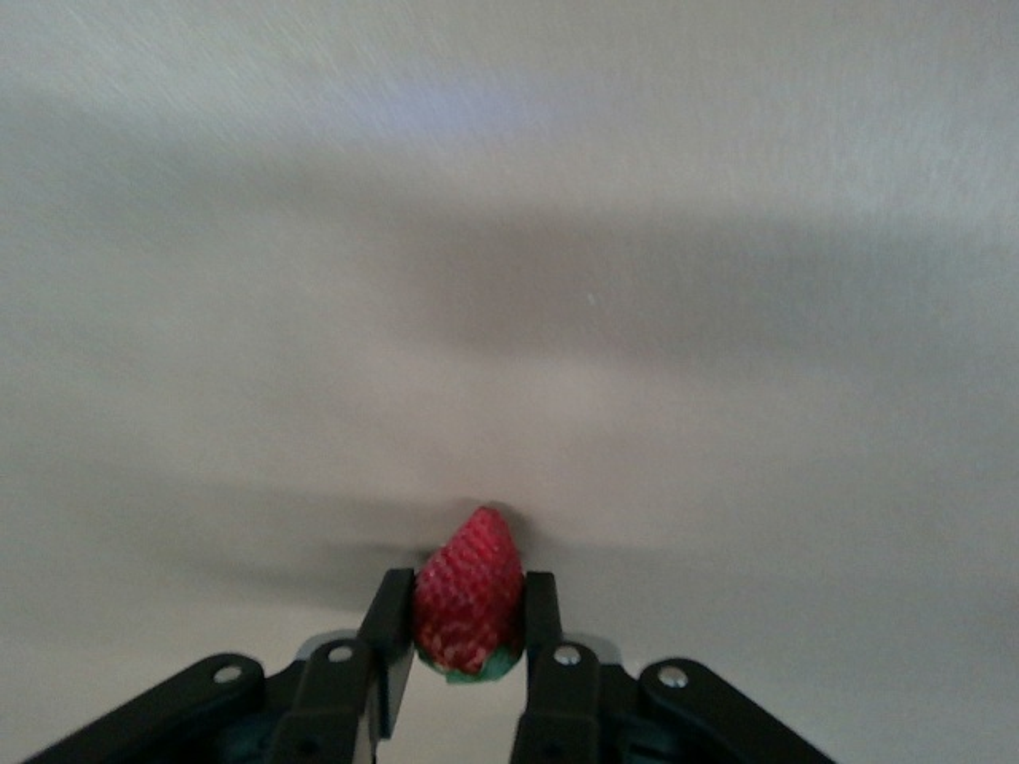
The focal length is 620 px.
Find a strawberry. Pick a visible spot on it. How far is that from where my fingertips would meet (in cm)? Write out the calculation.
Where the fingertips would meet: pixel (472, 608), depth ≈ 16.4 cm
Strawberry: pixel (468, 588), depth ≈ 14.0 cm
Forward = object depth - fingertip depth = 14.0 - 16.4 = -2.4 cm
Right of the fingertips ≈ 0.1 cm
Down from the fingertips ≈ -1.4 cm
Straight-line distance = sqrt(forward^2 + right^2 + down^2) = sqrt((-2.4)^2 + 0.1^2 + (-1.4)^2) = 2.8 cm
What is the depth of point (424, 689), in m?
0.179
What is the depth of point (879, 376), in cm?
14.6
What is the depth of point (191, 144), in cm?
12.9
